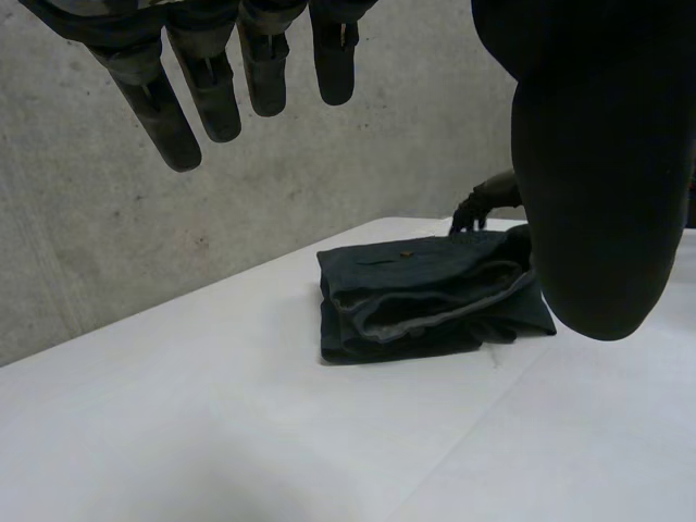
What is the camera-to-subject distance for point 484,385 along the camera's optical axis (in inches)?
13.44

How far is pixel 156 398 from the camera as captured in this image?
15.92 inches

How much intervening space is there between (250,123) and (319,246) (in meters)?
0.26

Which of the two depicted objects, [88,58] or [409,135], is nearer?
[88,58]

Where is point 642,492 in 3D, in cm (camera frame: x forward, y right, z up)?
(23.0, 15.9, -12.4)

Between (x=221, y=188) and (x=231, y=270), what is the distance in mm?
144

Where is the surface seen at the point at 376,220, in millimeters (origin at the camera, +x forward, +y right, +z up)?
(992, 64, 103)

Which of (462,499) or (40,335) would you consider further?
(40,335)

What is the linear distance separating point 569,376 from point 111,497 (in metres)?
0.35

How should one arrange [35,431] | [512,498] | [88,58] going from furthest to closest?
[88,58] > [35,431] > [512,498]

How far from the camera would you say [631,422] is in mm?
277

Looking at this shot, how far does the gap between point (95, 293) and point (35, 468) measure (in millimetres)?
326

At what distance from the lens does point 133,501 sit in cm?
28.6

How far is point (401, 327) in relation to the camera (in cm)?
38.9

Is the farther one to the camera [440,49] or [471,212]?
[440,49]

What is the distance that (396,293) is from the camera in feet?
1.30

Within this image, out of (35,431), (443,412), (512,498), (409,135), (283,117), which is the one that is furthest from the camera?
(409,135)

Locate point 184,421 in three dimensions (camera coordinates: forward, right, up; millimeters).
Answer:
(362, -141, -134)

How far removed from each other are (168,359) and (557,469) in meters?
0.40

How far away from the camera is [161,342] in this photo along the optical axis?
532 millimetres

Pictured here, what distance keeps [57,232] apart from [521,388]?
60.0cm

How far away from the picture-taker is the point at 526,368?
0.35 meters

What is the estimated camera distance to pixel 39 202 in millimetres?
557
